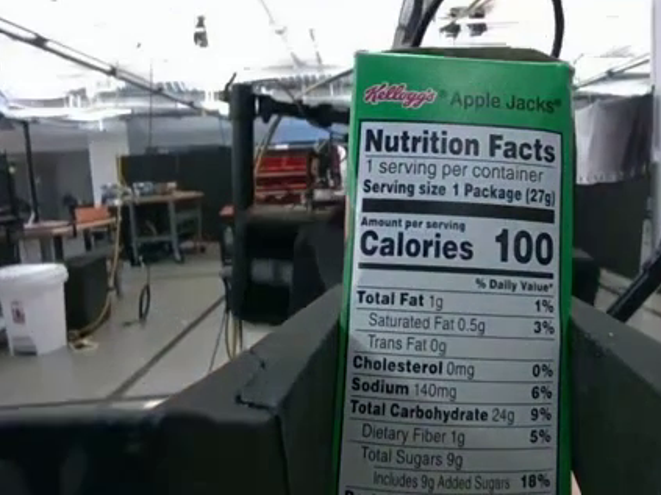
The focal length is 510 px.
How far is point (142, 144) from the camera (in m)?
5.586
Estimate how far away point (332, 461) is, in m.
0.084
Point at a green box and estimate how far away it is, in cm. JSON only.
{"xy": [450, 400], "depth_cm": 8.5}
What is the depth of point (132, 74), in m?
5.278
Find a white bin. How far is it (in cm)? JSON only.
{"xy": [27, 283], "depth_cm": 350.4}
